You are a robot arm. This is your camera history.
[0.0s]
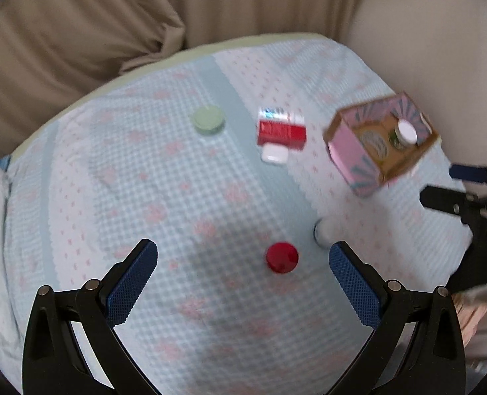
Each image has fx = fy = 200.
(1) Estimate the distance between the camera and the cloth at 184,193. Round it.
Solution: 15 inches, roughly.
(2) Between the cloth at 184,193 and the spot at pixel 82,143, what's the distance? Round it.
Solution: approx 15 inches
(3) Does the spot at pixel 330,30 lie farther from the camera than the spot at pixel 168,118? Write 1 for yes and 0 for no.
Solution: 1
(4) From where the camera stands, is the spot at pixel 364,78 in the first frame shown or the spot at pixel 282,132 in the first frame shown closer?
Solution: It looks like the spot at pixel 282,132 in the first frame shown is nearer.
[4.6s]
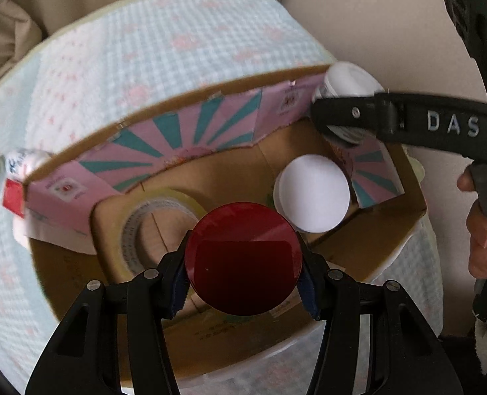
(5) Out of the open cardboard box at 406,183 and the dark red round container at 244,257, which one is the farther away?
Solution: The open cardboard box is further away.
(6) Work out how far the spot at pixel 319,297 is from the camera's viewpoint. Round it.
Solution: I'd estimate 3 inches.
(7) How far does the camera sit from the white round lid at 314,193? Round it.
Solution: Close to 6 inches.
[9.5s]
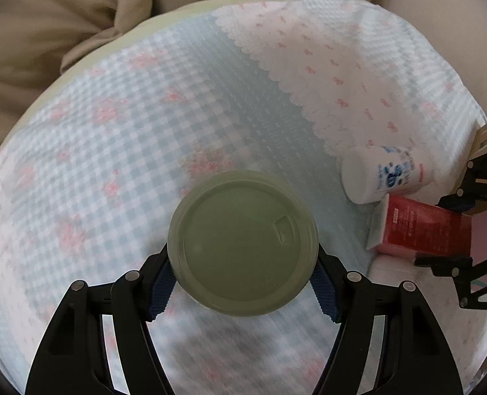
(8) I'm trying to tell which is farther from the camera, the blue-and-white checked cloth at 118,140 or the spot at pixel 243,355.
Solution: The blue-and-white checked cloth at 118,140 is further away.
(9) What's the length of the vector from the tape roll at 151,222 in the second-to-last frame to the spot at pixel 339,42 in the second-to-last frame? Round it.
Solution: My estimate is 25 inches.
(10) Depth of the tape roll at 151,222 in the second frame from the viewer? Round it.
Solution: The depth is 7 inches.
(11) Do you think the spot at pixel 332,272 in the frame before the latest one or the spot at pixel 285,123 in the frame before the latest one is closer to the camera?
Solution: It looks like the spot at pixel 332,272 in the frame before the latest one is nearer.
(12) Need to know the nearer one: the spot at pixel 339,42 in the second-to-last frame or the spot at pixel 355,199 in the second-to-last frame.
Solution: The spot at pixel 355,199 in the second-to-last frame is closer to the camera.
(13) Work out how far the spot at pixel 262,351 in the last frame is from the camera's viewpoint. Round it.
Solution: Its depth is about 5 inches.
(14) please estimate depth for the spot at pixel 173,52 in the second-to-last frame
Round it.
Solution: Looks like 9 inches.
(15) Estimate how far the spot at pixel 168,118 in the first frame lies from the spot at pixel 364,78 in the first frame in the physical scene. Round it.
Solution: 26 inches or so.
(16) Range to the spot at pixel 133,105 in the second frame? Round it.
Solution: About 8 inches.
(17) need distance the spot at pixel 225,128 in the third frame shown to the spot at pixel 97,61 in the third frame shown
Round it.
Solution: Close to 11 inches.
